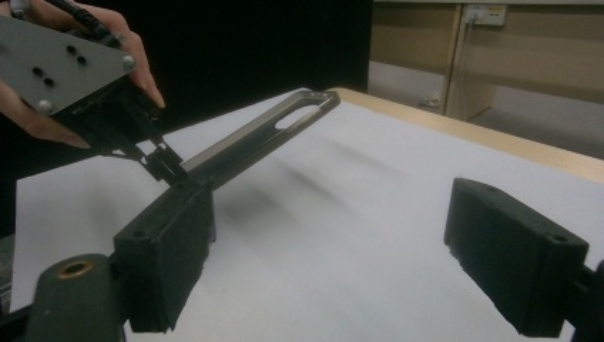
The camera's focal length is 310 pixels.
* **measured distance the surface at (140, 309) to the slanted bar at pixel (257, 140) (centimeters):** 24.7
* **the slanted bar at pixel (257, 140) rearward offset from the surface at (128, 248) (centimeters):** 24.3
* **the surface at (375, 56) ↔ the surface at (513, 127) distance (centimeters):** 94.5
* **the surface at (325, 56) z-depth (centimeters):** 152.8
